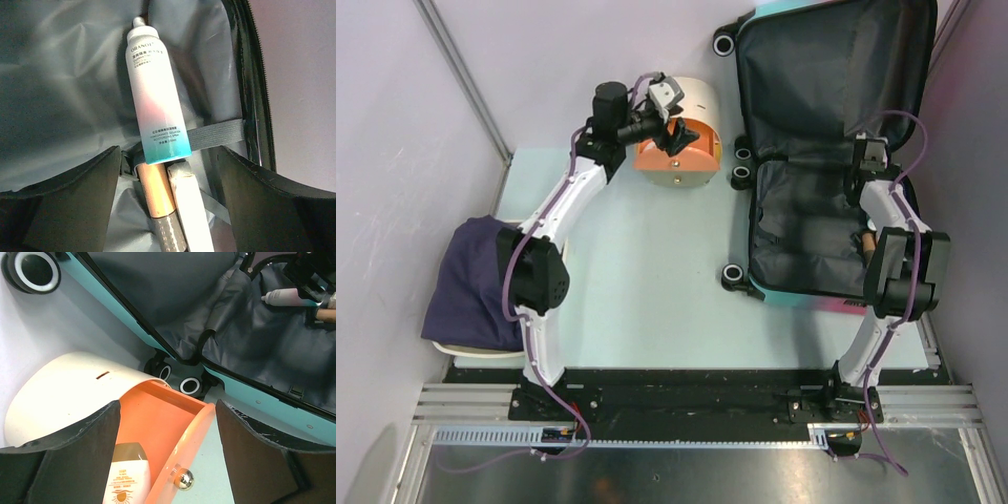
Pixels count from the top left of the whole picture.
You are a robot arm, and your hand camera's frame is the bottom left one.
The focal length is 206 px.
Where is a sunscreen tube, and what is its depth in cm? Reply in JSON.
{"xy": [125, 478], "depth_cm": 24.8}
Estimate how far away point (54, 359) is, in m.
0.34
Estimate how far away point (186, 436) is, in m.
0.22
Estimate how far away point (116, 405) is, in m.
0.15
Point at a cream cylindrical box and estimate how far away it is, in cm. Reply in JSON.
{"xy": [68, 388], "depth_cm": 28.3}
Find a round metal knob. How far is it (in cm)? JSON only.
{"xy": [183, 478], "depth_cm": 22.3}
